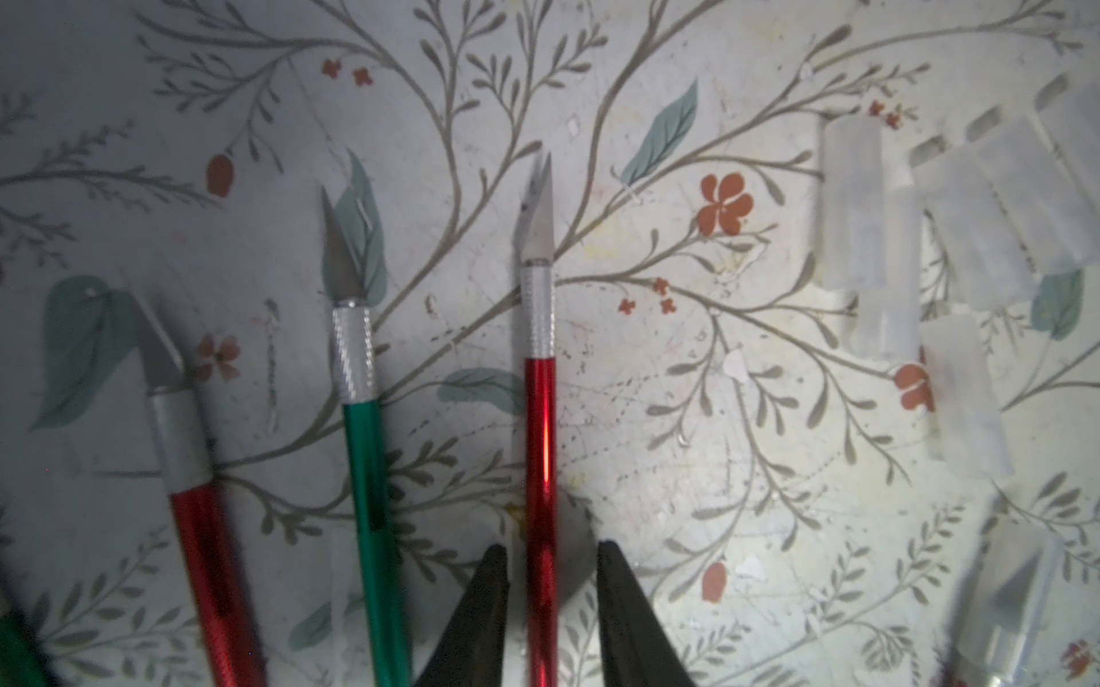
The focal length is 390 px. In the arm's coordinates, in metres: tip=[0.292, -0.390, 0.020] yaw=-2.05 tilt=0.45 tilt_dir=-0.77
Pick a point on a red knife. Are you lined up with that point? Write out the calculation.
Red knife: pixel (542, 453)
Going straight down, the gripper lands at: (549, 560)
Gap right in the image: about -0.002 m
Gap up in the image: about 0.025 m
Image right, in the arm's axes = (cos(yaw), sin(yaw)) = (cos(-2.05), sin(-2.05)) = (-0.461, -0.887)
Image up, in the arm's axes = (-sin(yaw), cos(yaw)) = (0.887, -0.461)
Move = gap right * image right + gap up * image up = -0.002 * (-0.461, -0.887) + 0.025 * (0.887, -0.461) = (0.023, -0.010) m
Target = tip + move = (0.292, -0.390) + (0.023, -0.010) = (0.315, -0.400) m
Length of the move = sqrt(0.023^2 + (-0.010)^2) = 0.025 m
Lined up (within 0.02 m)? 0.025 >= 0.02, so no
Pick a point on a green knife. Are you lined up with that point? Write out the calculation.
Green knife: pixel (365, 453)
Going straight down, the gripper lands at: (549, 560)
Gap right in the image: about -0.041 m
Gap up in the image: about 0.027 m
Image right, in the arm's axes = (cos(yaw), sin(yaw)) = (cos(-2.05), sin(-2.05)) = (-0.461, -0.887)
Image up, in the arm's axes = (-sin(yaw), cos(yaw)) = (0.887, -0.461)
Move = gap right * image right + gap up * image up = -0.041 * (-0.461, -0.887) + 0.027 * (0.887, -0.461) = (0.043, 0.024) m
Target = tip + move = (0.292, -0.390) + (0.043, 0.024) = (0.335, -0.366) m
Length of the move = sqrt(0.043^2 + 0.024^2) = 0.049 m
Lined up (within 0.02 m)? 0.049 >= 0.02, so no
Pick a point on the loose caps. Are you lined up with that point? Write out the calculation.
Loose caps: pixel (852, 201)
Going straight down, the gripper lands at: (549, 560)
Gap right in the image: about 0.078 m
Gap up in the image: about 0.084 m
Image right, in the arm's axes = (cos(yaw), sin(yaw)) = (cos(-2.05), sin(-2.05)) = (-0.461, -0.887)
Image up, in the arm's axes = (-sin(yaw), cos(yaw)) = (0.887, -0.461)
Move = gap right * image right + gap up * image up = 0.078 * (-0.461, -0.887) + 0.084 * (0.887, -0.461) = (0.039, -0.108) m
Target = tip + move = (0.292, -0.390) + (0.039, -0.108) = (0.331, -0.498) m
Length of the move = sqrt(0.039^2 + (-0.108)^2) = 0.115 m
Lined up (within 0.02 m)? 0.115 >= 0.02, so no
